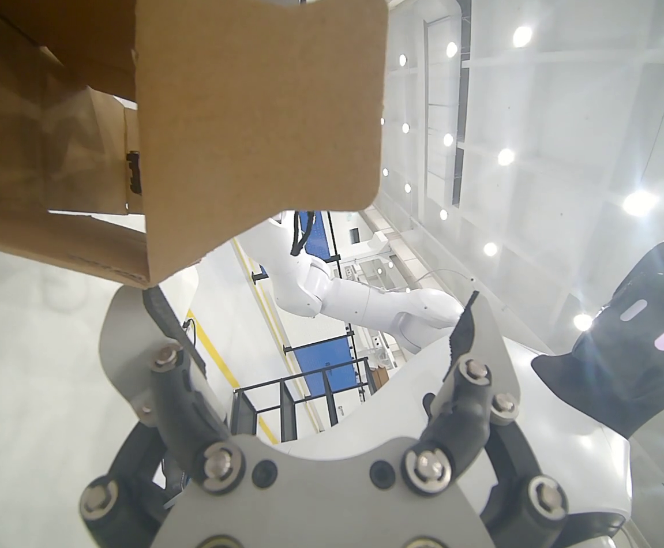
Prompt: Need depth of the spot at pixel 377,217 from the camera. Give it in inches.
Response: Estimated at 259.0 in.

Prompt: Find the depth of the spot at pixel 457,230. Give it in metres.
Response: That's 5.060 m.

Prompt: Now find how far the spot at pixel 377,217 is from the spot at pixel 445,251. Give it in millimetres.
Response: Approximately 1840 mm.

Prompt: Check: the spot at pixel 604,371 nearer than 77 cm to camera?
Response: yes

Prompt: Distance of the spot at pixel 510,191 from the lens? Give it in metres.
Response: 3.818 m, roughly.

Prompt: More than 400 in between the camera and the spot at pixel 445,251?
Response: no

